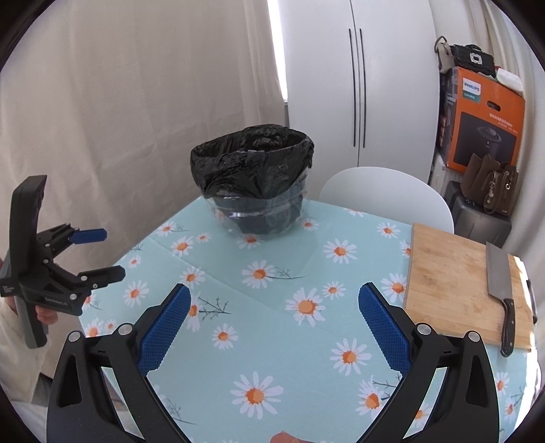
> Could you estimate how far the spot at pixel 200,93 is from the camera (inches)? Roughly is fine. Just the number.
28
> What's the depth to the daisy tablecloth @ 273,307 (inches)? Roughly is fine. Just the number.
12
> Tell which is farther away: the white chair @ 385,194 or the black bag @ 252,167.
white chair
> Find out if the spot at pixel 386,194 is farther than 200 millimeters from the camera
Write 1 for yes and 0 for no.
1
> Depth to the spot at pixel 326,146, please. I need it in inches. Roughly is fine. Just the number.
52
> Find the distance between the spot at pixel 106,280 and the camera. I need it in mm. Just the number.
152
